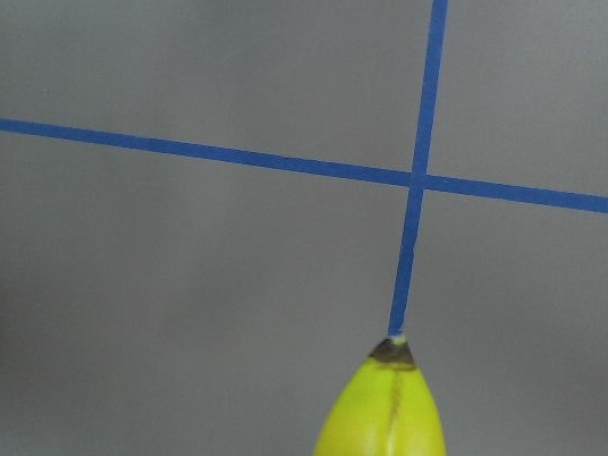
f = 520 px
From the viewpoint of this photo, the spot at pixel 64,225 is 44 cm away.
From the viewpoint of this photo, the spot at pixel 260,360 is 40 cm away.
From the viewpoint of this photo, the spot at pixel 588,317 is 33 cm away.
